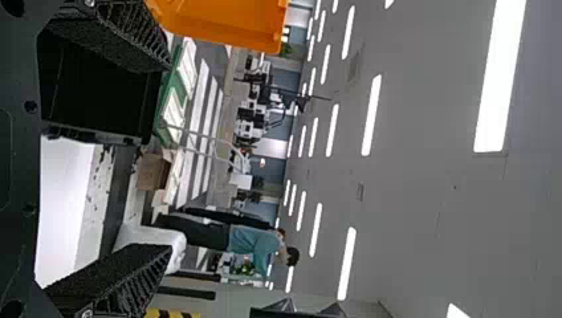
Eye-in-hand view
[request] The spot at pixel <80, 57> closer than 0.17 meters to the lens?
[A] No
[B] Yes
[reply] A
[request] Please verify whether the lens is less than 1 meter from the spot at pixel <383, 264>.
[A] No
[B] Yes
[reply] A
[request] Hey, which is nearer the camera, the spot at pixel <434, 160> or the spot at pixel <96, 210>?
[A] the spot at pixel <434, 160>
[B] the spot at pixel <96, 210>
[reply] B
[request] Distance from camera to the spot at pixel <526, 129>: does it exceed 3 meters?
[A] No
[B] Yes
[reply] A
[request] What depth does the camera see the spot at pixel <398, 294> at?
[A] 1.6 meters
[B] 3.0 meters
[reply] B
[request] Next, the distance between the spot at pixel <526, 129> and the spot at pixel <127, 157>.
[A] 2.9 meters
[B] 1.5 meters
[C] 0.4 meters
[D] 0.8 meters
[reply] A
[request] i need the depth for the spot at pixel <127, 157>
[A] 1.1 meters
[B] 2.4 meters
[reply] B
